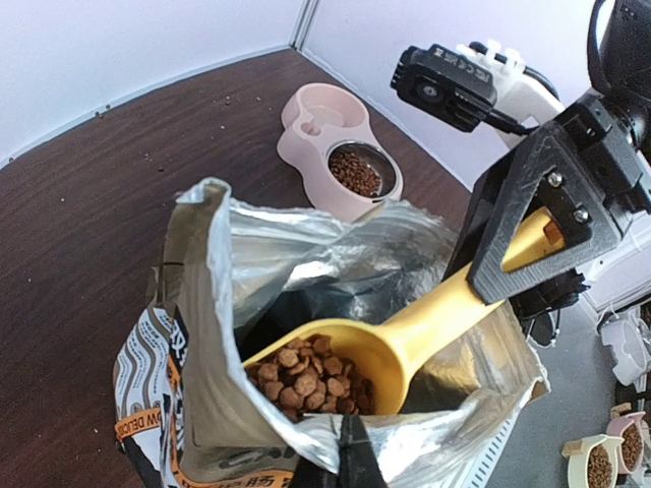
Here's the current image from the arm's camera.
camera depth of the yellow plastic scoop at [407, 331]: 12.9 cm
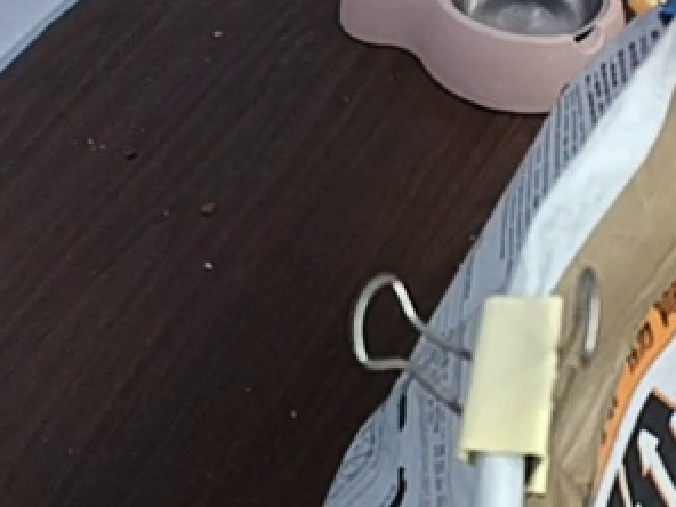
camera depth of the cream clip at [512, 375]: 9.8 cm
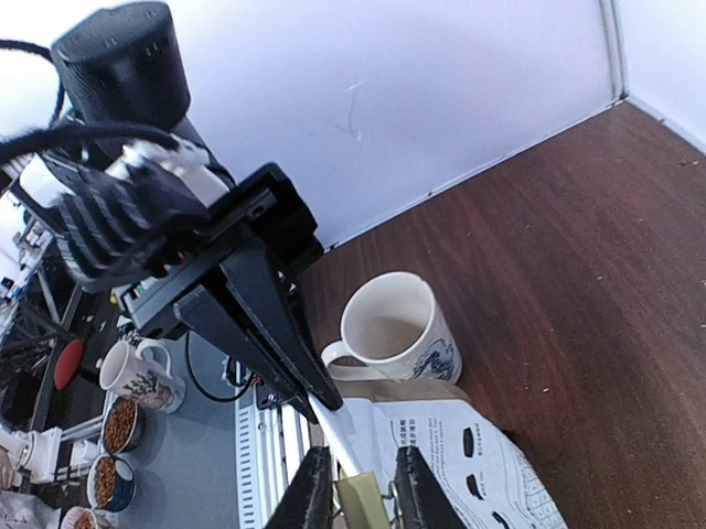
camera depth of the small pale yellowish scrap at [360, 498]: 9.6 cm
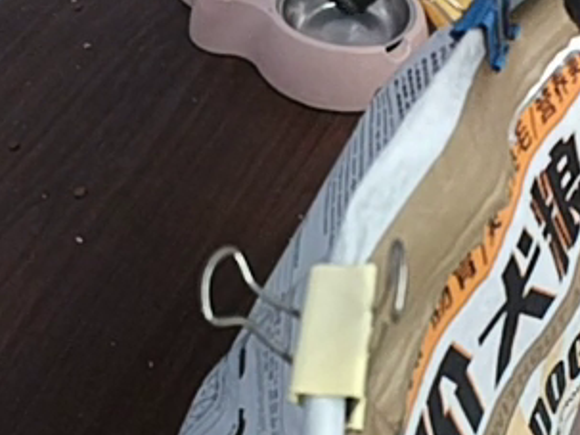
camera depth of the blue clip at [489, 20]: 16.6 cm
